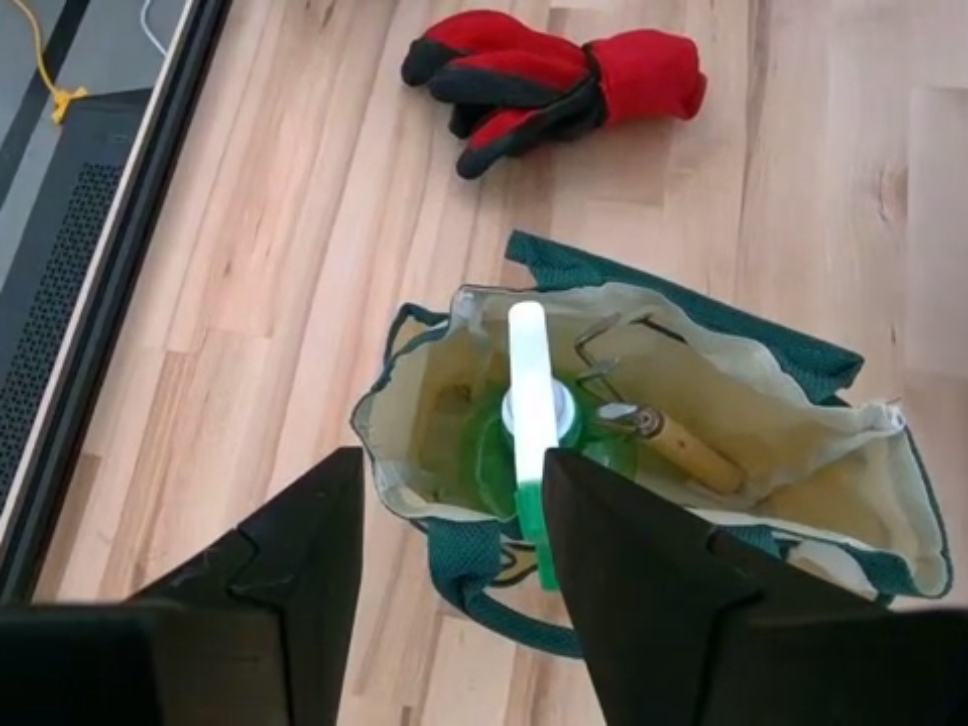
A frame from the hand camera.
Question: does the gripper need to shift right to line up with the bag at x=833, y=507
(Y/N)
Answer: Y

Question: Compute the distance along the gripper's forward axis from the finger tips to the bag. (Unit: cm) Roughly is fine.
Answer: approximately 10 cm

Question: Gripper vs the bag in the camera picture: move up or move down to point straight at it?
Answer: down

